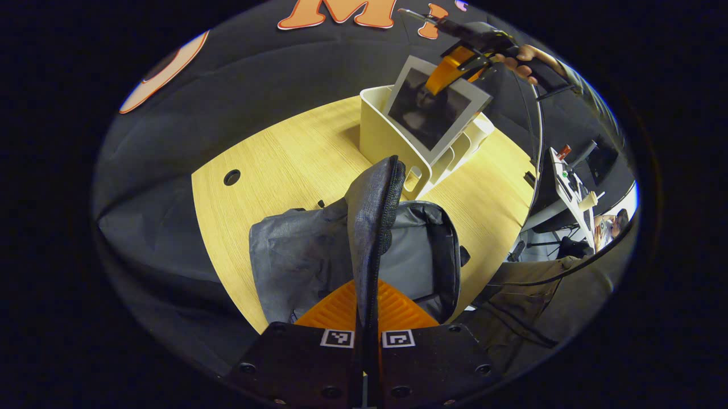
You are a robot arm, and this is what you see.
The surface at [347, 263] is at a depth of 12.4 inches.
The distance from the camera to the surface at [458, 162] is 15.6 inches.
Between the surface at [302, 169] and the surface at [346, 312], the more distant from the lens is the surface at [302, 169].
